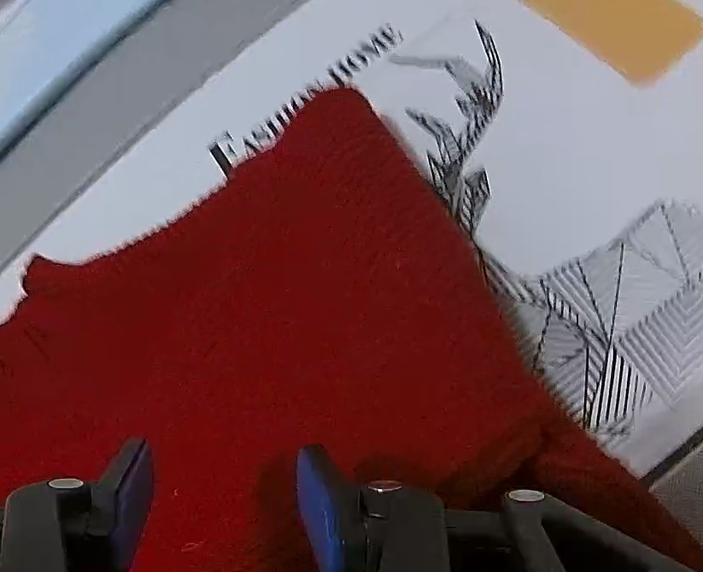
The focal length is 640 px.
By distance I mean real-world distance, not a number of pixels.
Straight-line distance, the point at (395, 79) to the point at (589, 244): 5.3 inches.
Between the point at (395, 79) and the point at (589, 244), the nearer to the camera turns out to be the point at (589, 244).
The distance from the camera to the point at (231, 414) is 9.7 inches.
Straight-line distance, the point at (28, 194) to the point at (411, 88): 10.9 inches.
